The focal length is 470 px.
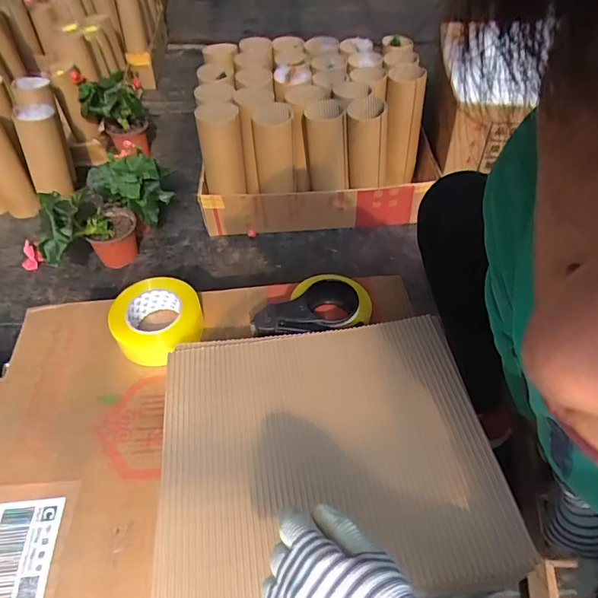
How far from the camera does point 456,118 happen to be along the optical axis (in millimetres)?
1042

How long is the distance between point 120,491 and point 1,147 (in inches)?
41.07

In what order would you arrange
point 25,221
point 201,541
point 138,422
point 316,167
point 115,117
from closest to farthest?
point 201,541
point 138,422
point 316,167
point 25,221
point 115,117

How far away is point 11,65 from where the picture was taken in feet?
5.59

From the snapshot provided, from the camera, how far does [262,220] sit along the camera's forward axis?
1.25 m

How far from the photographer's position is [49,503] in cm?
55.4

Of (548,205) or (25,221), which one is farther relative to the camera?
(25,221)

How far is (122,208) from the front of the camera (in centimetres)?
121.0

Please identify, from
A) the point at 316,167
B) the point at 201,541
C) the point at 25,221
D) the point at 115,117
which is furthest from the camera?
the point at 115,117

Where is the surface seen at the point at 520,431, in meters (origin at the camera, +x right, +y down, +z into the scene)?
(0.389, 0.233, 0.820)

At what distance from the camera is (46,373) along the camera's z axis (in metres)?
0.67

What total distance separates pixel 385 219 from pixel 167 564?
978mm

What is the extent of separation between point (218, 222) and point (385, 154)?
47.2 cm

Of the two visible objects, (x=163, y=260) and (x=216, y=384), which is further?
(x=163, y=260)

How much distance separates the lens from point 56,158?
4.751 feet

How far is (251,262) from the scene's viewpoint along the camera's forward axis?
3.944 feet

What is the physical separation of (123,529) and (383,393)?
1.101 ft

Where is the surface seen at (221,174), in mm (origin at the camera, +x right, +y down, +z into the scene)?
(-213, -340, 1277)

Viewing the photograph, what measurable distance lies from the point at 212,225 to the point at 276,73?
1.393 ft

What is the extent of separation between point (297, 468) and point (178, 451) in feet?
0.42

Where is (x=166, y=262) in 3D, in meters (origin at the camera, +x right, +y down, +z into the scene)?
(-0.346, -0.096, 1.220)

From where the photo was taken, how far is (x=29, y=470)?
58.3cm
